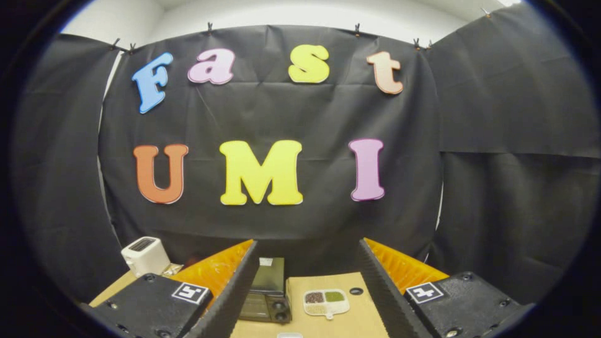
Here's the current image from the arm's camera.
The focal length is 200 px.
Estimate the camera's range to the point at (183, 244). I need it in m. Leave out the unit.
0.770
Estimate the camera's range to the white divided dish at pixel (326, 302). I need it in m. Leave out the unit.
0.562
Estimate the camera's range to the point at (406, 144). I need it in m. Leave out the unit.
0.843
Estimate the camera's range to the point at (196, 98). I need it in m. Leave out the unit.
0.787
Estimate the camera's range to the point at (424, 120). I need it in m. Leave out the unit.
0.825
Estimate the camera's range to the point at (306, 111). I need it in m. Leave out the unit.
0.844
